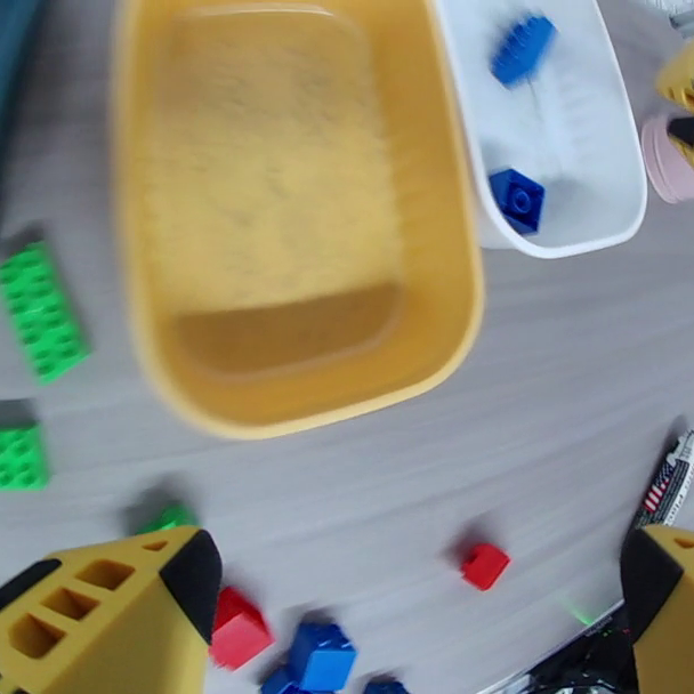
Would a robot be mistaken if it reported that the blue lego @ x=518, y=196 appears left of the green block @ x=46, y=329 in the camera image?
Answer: yes
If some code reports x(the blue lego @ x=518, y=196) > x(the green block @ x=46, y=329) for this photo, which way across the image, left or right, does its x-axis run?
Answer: right
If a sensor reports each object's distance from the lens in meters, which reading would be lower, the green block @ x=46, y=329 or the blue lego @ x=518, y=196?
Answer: the green block
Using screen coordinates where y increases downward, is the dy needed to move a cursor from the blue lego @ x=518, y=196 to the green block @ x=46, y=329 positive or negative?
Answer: positive
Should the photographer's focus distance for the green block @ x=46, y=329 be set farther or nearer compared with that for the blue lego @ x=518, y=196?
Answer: nearer
